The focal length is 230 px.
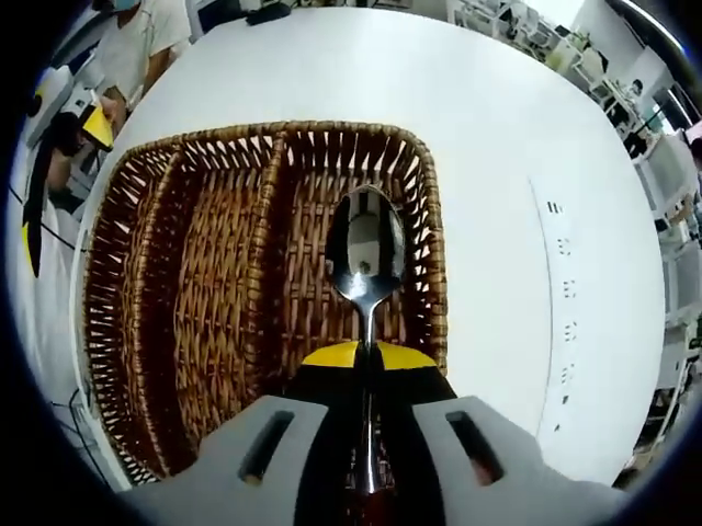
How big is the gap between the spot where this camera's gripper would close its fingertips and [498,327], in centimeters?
8.2

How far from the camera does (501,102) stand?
0.708 feet

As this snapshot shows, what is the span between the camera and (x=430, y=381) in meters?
0.070

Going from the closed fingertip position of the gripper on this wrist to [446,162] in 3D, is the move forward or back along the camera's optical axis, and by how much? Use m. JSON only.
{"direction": "forward", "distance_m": 0.043}

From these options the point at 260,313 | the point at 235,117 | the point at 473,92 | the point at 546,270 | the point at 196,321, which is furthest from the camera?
the point at 473,92

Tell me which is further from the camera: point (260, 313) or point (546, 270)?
point (546, 270)

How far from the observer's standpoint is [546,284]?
149 millimetres

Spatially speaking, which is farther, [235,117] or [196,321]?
[235,117]

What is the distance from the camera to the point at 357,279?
0.113 metres

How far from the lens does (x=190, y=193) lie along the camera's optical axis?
0.131m

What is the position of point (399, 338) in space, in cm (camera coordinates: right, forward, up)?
(2.1, 12.2, -5.1)

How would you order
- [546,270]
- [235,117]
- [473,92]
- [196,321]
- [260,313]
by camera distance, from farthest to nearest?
1. [473,92]
2. [235,117]
3. [546,270]
4. [196,321]
5. [260,313]

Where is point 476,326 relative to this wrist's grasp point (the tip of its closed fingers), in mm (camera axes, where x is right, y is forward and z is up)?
(63, 5, 3)

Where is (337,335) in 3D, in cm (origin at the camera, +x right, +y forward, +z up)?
(-1.4, 12.0, -4.9)

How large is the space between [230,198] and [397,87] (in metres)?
0.196

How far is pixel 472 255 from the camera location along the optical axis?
0.147 meters

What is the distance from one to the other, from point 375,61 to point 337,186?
20.4 centimetres

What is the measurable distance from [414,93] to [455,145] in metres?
0.077

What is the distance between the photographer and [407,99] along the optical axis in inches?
7.67

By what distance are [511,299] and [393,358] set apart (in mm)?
109

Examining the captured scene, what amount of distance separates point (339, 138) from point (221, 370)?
0.523 feet

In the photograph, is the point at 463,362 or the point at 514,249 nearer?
the point at 463,362

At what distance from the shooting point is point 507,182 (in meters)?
0.173

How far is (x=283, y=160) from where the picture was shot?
11.3 cm

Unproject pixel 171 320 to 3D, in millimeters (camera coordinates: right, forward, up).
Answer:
(-128, 109, -50)

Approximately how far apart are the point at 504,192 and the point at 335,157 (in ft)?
0.464

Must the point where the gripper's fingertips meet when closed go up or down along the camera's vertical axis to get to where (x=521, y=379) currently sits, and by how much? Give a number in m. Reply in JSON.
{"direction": "down", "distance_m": 0.045}
